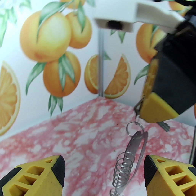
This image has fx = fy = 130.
The left/right gap between the gripper fingers and the thin key at pixel (x=165, y=127) measures 0.077 metres to the right.
The forward offset of the thin key at pixel (x=165, y=127) from the gripper's fingertips along the gripper's pointing direction is 0.040 metres.
